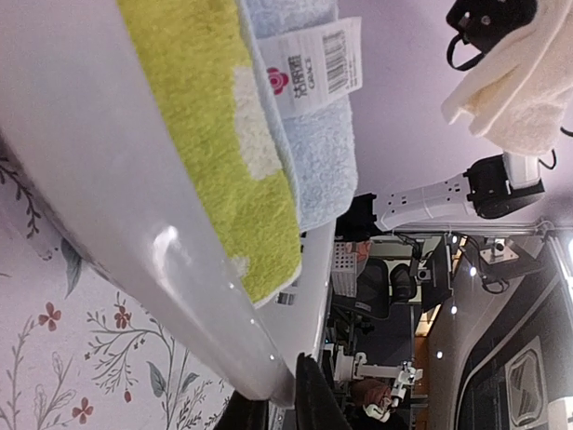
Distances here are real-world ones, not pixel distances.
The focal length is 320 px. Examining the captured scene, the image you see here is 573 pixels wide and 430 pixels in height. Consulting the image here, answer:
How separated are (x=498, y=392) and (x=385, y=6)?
4518mm

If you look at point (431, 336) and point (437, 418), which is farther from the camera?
point (431, 336)

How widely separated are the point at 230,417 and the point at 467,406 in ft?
17.269

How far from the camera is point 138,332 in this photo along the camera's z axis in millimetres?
168

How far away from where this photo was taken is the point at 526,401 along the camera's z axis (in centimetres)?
246.5

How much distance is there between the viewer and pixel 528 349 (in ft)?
8.911

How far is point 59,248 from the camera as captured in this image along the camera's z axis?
0.118 metres

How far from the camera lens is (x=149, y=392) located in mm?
171

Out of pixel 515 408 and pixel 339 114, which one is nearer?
pixel 339 114

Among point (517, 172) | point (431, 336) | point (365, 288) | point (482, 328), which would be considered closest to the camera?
point (517, 172)

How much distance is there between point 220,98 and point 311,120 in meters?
0.051

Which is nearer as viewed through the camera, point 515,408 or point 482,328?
point 515,408

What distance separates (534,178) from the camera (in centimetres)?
38.4

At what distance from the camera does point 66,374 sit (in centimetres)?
11.2

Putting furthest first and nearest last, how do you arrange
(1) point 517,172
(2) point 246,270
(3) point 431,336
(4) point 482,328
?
1. (3) point 431,336
2. (4) point 482,328
3. (1) point 517,172
4. (2) point 246,270

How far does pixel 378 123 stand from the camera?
71.3 cm

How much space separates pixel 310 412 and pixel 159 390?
0.166 m

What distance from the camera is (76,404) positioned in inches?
4.50

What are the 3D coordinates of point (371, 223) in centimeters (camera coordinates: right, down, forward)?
(16.3, 1.7, 59.5)

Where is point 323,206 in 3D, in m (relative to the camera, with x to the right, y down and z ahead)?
(0.016, -0.004, 0.137)

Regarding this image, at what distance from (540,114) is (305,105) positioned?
4.78 inches

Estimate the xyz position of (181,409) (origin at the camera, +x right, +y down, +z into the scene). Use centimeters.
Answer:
(-7.9, 14.9, 20.2)

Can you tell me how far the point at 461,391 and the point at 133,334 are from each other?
5.363m
